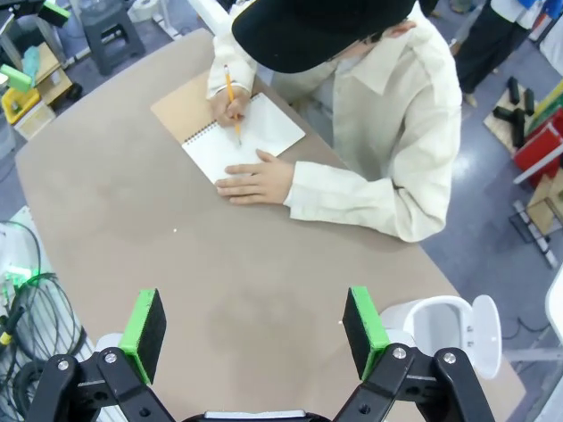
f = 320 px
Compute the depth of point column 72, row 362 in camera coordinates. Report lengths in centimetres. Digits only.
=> 8.2
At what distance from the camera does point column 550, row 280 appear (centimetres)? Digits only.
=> 147.7
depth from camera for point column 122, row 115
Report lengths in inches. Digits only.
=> 25.6
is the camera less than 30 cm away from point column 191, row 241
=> no
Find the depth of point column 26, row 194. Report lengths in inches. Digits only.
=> 22.7
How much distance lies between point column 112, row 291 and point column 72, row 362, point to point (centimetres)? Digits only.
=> 51.4
